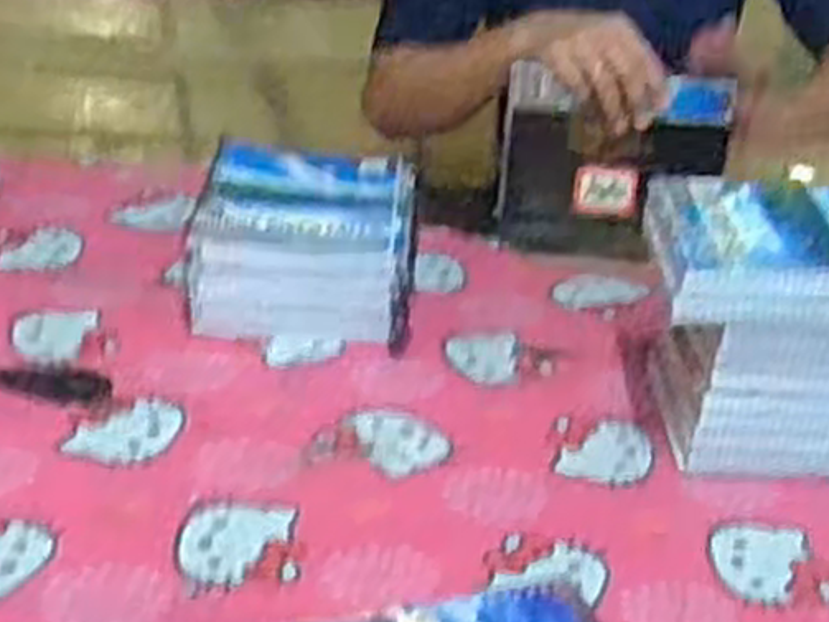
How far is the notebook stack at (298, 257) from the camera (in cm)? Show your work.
Opposite edges: (184, 246), (415, 246)
Actual size ≈ 18.3 cm
Size in the image = 415 - 184 = 231 px
Focal length ≈ 1300 px
Depth = focal length * actual size / size in the image = 1300 * 18.3 / 231 = 103.0 cm
